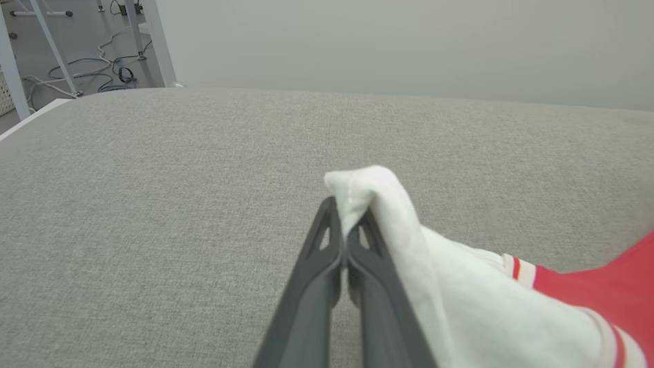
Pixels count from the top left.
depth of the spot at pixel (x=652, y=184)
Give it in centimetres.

around 27.0 cm

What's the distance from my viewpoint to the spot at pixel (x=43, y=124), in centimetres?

around 35.7 cm

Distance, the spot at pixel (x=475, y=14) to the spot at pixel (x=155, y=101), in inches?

around 19.8 in

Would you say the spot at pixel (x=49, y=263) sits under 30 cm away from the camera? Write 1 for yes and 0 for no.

1

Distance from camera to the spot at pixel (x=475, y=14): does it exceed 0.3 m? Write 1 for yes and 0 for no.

1

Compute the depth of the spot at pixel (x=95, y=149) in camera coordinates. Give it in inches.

around 11.9 in

